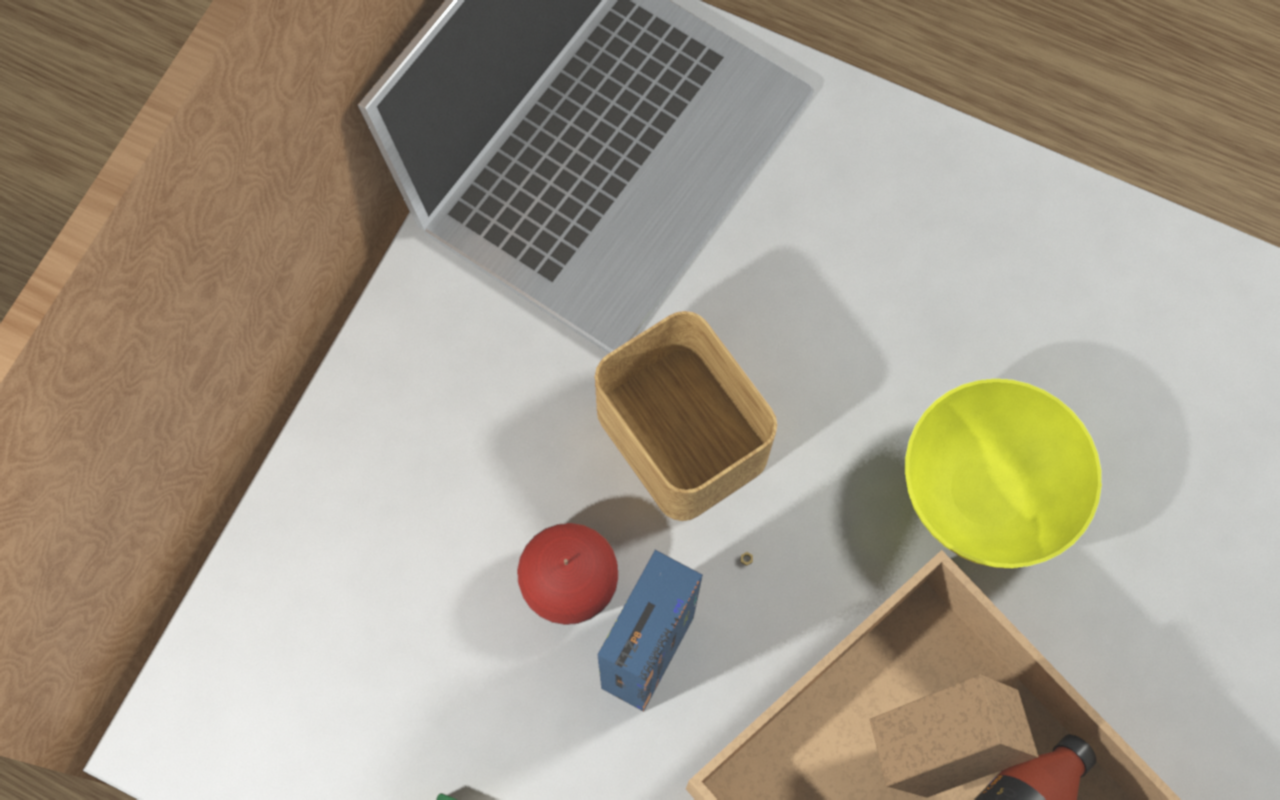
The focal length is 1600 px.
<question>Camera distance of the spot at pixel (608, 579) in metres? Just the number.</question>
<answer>1.23</answer>
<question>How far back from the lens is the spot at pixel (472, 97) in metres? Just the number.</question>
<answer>1.33</answer>
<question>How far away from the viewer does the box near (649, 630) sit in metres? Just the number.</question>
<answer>1.11</answer>
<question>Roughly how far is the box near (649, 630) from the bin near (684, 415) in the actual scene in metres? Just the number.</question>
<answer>0.27</answer>
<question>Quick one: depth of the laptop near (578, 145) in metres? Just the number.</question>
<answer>1.40</answer>
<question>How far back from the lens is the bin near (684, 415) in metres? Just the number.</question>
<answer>1.33</answer>
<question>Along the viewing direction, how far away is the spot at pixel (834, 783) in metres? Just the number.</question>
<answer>1.24</answer>
